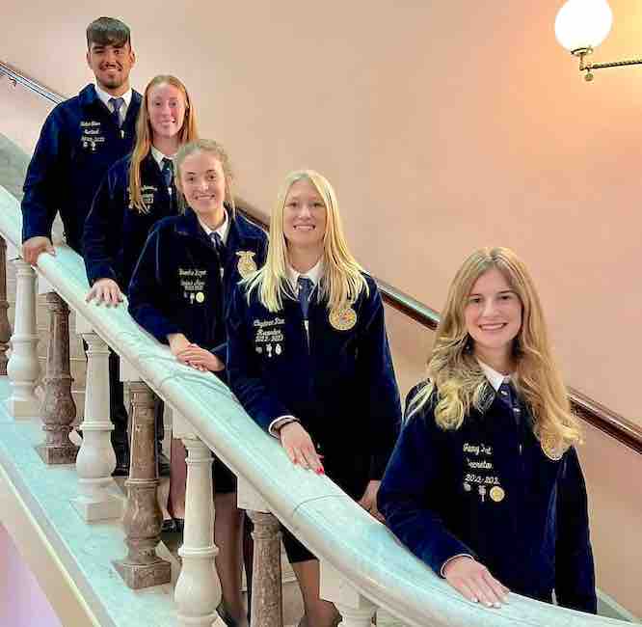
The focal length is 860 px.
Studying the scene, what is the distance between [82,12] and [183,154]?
11.5 feet

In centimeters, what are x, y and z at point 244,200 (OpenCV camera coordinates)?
(-38, -57, 428)

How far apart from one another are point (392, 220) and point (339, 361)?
6.88ft

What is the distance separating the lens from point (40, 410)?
2383 mm

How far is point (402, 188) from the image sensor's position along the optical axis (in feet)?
12.2

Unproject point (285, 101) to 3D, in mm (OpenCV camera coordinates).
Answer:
(-170, -1020, 4133)

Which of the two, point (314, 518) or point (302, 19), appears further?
point (302, 19)

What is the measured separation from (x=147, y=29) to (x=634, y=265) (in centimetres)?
303

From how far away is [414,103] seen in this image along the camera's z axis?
12.1 ft

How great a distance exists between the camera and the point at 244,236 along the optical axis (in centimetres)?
208

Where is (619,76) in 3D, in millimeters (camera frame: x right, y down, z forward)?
(1087, -862, 3125)

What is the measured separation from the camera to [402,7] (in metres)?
3.71

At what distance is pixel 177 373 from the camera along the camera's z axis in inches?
66.2

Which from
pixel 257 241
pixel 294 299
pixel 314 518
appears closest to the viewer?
pixel 314 518

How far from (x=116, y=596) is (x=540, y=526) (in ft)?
2.97

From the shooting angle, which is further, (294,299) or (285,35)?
(285,35)

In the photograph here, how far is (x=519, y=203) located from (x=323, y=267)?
5.98 feet

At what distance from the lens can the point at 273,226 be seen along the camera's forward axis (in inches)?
70.1

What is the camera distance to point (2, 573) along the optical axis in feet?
11.2

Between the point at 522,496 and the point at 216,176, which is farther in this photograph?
the point at 216,176

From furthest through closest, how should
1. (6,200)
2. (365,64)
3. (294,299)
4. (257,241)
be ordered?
(365,64) → (6,200) → (257,241) → (294,299)

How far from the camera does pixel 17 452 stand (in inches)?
91.5

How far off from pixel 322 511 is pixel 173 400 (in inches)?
18.8
